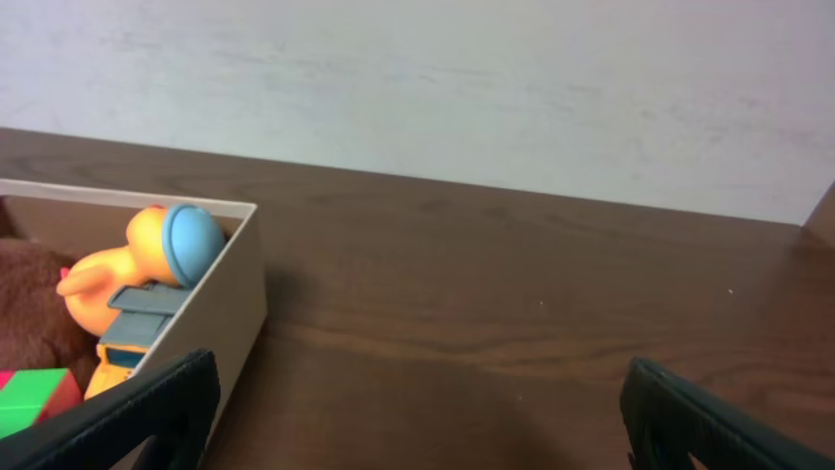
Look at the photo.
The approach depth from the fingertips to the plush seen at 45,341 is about 0.11m.
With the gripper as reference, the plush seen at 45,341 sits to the left.
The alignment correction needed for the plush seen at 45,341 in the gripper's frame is 0.20m to the left and 0.08m down.
